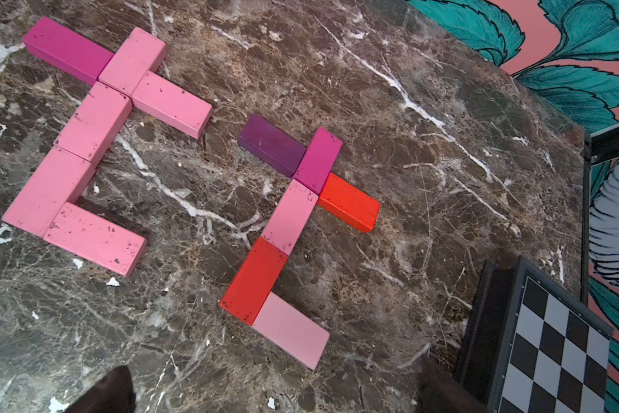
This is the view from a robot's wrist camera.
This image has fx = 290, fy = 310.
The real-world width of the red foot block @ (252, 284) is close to 0.030 m.
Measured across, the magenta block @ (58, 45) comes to 0.032 m.
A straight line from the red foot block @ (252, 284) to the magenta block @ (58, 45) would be 0.240 m long.
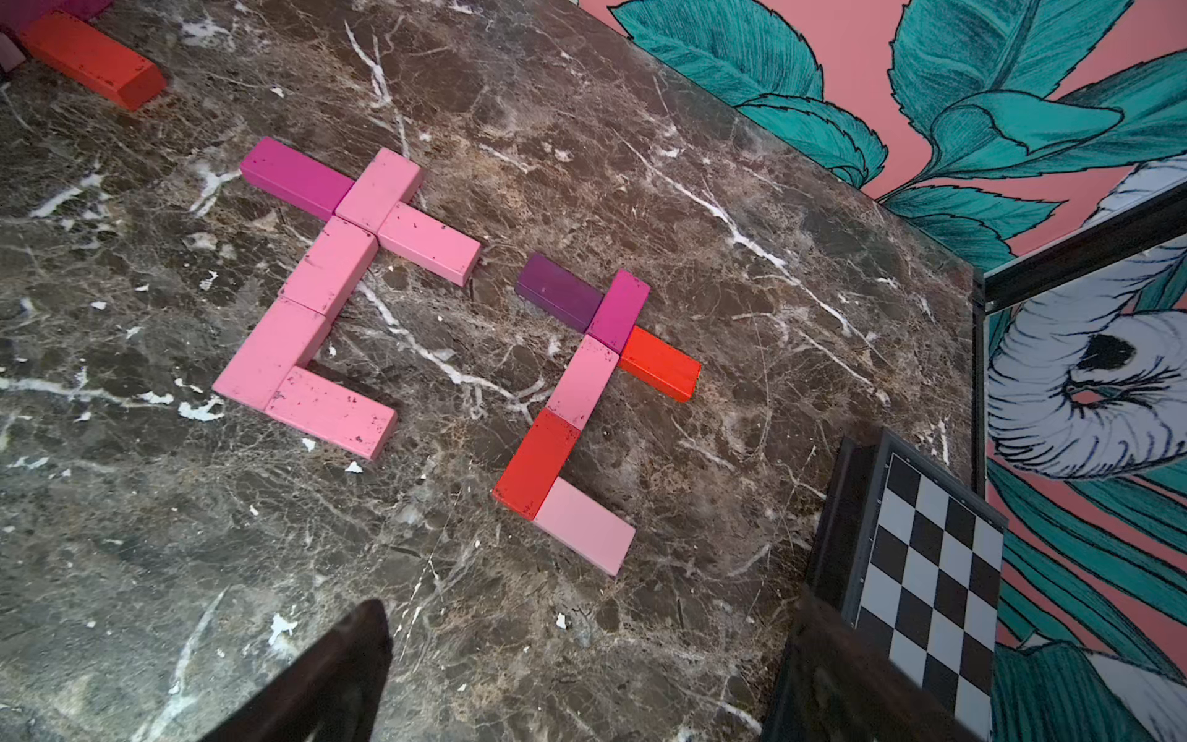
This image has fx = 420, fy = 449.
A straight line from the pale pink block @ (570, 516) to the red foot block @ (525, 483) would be 0.034 m long.
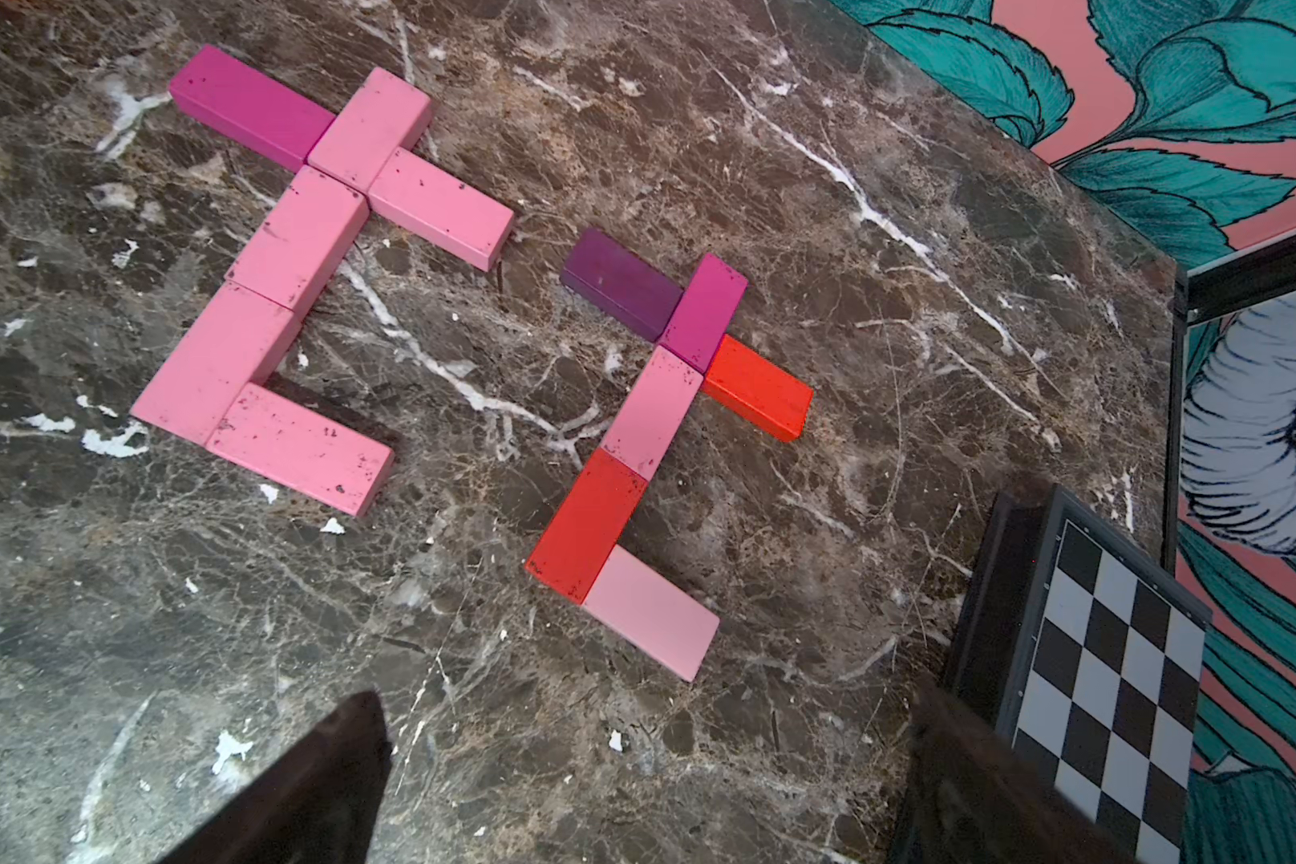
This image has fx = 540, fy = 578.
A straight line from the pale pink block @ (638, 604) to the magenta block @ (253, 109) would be 0.271 m long.
